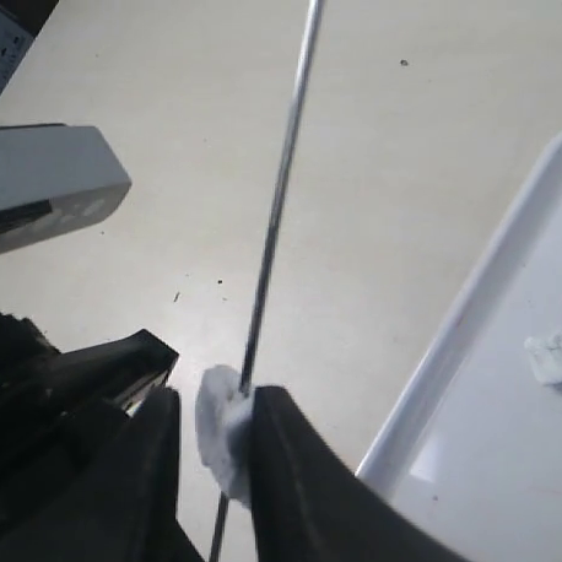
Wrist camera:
In the gripper's frame, what is the left/right and up/down move toward the tray seen at (518, 466), in inches?
Right 5.6 in, down 4.5 in.

How far is the tray seen at (518, 466) from where the picture was taken, in inches?
11.2 in.

